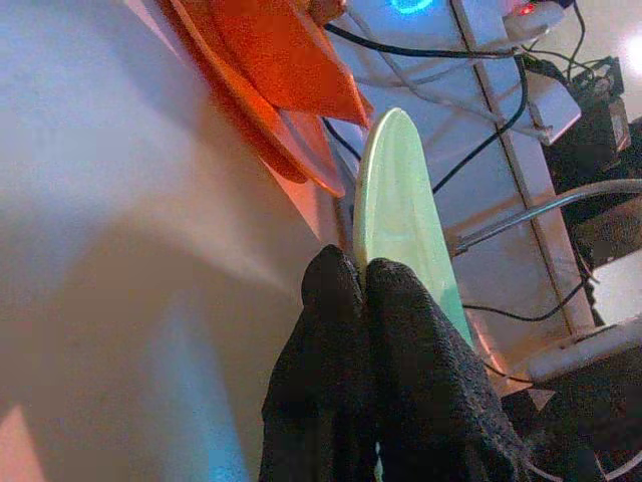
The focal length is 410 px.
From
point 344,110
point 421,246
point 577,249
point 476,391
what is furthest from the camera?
point 577,249

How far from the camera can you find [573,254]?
647mm

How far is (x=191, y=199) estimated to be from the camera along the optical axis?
16.1cm

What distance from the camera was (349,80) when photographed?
24.9 centimetres

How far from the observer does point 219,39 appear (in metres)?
0.260

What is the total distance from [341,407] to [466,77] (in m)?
0.532

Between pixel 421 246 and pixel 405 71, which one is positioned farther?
pixel 405 71

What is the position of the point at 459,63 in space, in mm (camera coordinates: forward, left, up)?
(495, -167, 219)

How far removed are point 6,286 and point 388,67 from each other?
0.491 m

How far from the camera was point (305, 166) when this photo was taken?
0.277 meters

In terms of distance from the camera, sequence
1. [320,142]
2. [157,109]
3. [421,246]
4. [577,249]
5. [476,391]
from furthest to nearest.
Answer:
[577,249] > [320,142] > [421,246] > [157,109] > [476,391]

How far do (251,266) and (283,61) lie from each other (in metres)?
0.147

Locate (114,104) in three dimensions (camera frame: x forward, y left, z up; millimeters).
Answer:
(144, 74, 49)

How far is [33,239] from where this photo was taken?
3.70 inches

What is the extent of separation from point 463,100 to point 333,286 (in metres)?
0.519

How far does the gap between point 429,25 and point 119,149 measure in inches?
17.61

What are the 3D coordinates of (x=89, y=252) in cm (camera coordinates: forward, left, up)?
(10.6, 6.1, -0.3)

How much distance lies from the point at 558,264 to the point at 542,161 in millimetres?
208

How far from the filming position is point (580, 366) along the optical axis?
66.2 cm

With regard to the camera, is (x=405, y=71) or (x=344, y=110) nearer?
(x=344, y=110)

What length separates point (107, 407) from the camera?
3.60 inches

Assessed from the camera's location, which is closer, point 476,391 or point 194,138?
point 476,391

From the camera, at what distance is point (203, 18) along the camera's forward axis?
24.1 cm
